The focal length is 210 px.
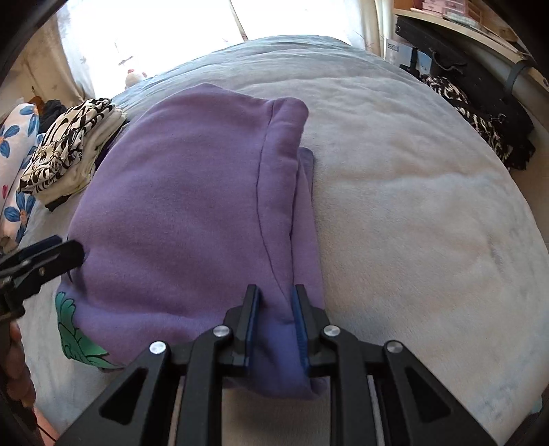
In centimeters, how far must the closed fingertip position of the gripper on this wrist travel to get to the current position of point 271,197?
6.3

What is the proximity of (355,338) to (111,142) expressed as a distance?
631 mm

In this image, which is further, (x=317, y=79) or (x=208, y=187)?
(x=317, y=79)

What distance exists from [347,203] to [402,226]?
6.1 cm

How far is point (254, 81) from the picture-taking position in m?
0.393

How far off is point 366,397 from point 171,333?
0.090 metres

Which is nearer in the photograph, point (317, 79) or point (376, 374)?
point (376, 374)

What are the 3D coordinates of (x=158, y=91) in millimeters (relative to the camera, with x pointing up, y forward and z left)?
(479, 492, 389)

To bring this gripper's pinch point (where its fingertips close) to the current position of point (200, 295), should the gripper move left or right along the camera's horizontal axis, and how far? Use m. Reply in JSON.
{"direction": "left", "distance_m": 0.043}

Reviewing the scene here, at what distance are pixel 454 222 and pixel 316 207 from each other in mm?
161

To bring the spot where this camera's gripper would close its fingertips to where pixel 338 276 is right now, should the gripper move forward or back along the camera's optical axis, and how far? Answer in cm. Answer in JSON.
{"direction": "forward", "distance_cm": 3.3}

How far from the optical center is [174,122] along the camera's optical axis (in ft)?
0.507

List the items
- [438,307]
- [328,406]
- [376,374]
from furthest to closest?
[438,307] → [328,406] → [376,374]

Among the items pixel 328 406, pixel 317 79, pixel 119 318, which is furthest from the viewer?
pixel 317 79

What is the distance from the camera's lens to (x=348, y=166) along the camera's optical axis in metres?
0.226

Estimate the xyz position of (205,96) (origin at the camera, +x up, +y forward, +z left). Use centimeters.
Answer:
(14.1, 16.9, 7.1)

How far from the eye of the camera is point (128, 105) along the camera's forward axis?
1.681 feet

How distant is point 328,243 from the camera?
0.181 m

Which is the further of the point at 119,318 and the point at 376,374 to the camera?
the point at 119,318

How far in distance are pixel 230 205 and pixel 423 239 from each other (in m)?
0.176

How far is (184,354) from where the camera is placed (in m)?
0.065

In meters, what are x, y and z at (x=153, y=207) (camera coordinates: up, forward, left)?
(0.018, 0.118, 0.078)

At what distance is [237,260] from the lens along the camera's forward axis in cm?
12.2

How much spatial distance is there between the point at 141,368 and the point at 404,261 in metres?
0.194

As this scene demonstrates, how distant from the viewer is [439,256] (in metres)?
0.153

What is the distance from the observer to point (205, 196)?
0.131 meters

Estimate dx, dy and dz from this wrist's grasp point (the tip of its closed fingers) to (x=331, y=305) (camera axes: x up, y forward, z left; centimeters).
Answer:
(-1.7, 2.2, -4.2)
